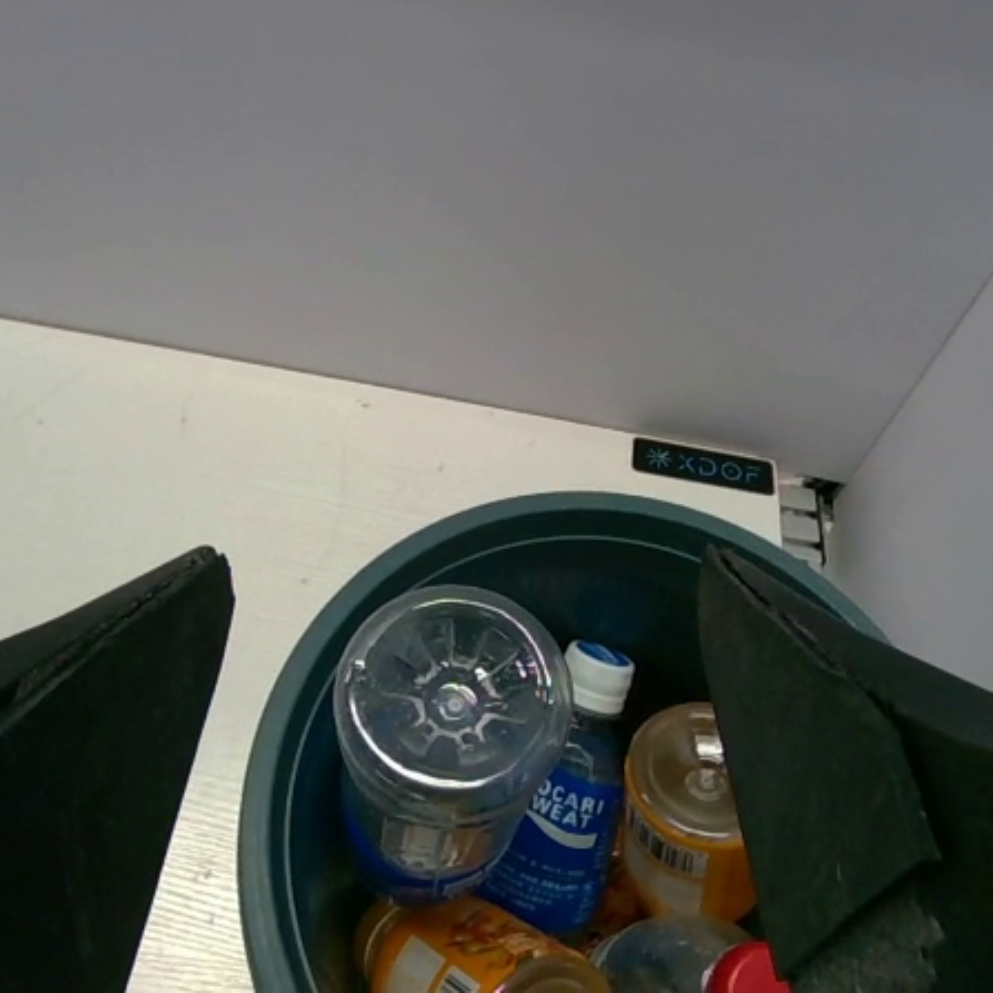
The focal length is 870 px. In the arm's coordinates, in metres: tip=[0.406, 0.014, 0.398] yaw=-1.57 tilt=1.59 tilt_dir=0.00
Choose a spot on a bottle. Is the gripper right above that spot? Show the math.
Bottle: at (452, 703)
Where the gripper would land: (435, 786)
Error right in the picture: about 0.003 m
Error up in the picture: about 0.021 m
Picture right, in the arm's axes = (cos(yaw), sin(yaw)) = (cos(-1.57), sin(-1.57)) = (0.001, -1.000)
Picture up, in the arm's axes = (-sin(yaw), cos(yaw)) = (1.000, 0.001)
Move = error right * picture right + error up * picture up = 0.003 * (0.001, -1.000) + 0.021 * (1.000, 0.001) = (0.021, -0.003) m
Target = tip + move = (0.406, 0.014) + (0.021, -0.003) = (0.427, 0.011) m
Length of the move = sqrt(0.021^2 + (-0.003)^2) = 0.021 m
Lined up (within 0.02 m)? 0.021 >= 0.02, so no
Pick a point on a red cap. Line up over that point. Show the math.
Red cap: at (749, 958)
Where the gripper would land: (435, 786)
Error right in the picture: about 0.096 m
Error up in the picture: about -0.029 m
Picture right, in the arm's axes = (cos(yaw), sin(yaw)) = (cos(-1.57), sin(-1.57)) = (0.001, -1.000)
Picture up, in the arm's axes = (-sin(yaw), cos(yaw)) = (1.000, 0.001)
Move = error right * picture right + error up * picture up = 0.096 * (0.001, -1.000) + (-0.029) * (1.000, 0.001) = (-0.029, -0.096) m
Target = tip + move = (0.406, 0.014) + (-0.029, -0.096) = (0.377, -0.082) m
Length of the move = sqrt((-0.029)^2 + (-0.096)^2) = 0.100 m
Lined up before moving (within 0.02 m)? 0.100 >= 0.02, so no
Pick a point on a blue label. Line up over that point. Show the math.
Blue label: at (547, 880)
Where the gripper would land: (435, 786)
Error right in the picture: about 0.051 m
Error up in the picture: about 0.016 m, ignoring height (the point only appears below the landing spot because of the viewpoint)
Picture right, in the arm's axes = (cos(yaw), sin(yaw)) = (cos(-1.57), sin(-1.57)) = (0.001, -1.000)
Picture up, in the arm's axes = (-sin(yaw), cos(yaw)) = (1.000, 0.001)
Move = error right * picture right + error up * picture up = 0.051 * (0.001, -1.000) + 0.016 * (1.000, 0.001) = (0.016, -0.051) m
Target = tip + move = (0.406, 0.014) + (0.016, -0.051) = (0.422, -0.037) m
Length of the move = sqrt(0.016^2 + (-0.051)^2) = 0.053 m
Lined up before moving (within 0.02 m)? 0.053 >= 0.02, so no
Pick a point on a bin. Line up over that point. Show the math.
Bin: at (600, 565)
Where the gripper would land: (435, 786)
Error right in the picture: about 0.063 m
Error up in the picture: about 0.112 m
Picture right, in the arm's axes = (cos(yaw), sin(yaw)) = (cos(-1.57), sin(-1.57)) = (0.001, -1.000)
Picture up, in the arm's axes = (-sin(yaw), cos(yaw)) = (1.000, 0.001)
Move = error right * picture right + error up * picture up = 0.063 * (0.001, -1.000) + 0.112 * (1.000, 0.001) = (0.112, -0.063) m
Target = tip + move = (0.406, 0.014) + (0.112, -0.063) = (0.518, -0.049) m
Length of the move = sqrt(0.112^2 + (-0.063)^2) = 0.129 m
Lined up before moving (within 0.02 m)? 0.129 >= 0.02, so no
